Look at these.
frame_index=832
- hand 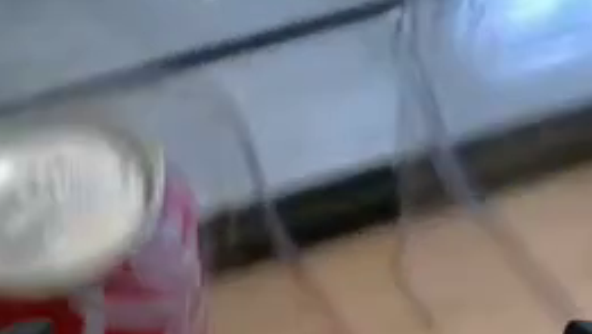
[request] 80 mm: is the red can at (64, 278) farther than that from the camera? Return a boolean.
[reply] true
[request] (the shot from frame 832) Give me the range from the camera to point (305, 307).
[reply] 288 mm
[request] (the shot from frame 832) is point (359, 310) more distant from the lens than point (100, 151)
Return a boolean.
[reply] true
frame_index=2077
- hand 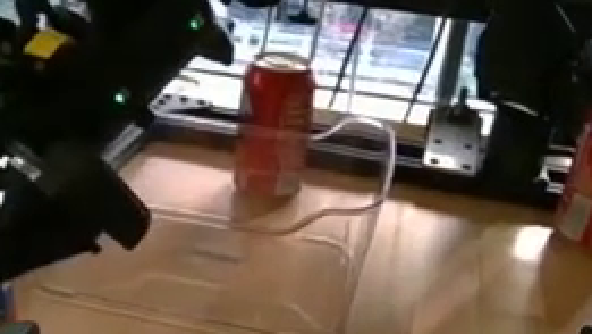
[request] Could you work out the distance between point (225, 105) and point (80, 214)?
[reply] 506 mm
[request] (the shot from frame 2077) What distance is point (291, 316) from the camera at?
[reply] 502 mm
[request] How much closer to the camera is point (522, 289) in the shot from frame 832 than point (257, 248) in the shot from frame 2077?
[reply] 278 mm
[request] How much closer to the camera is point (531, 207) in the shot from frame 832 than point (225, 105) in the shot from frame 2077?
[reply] 501 mm
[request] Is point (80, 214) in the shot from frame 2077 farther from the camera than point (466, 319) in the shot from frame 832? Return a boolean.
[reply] true
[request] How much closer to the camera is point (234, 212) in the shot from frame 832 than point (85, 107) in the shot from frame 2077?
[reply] 69 mm
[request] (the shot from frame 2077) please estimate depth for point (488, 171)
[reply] 709 mm
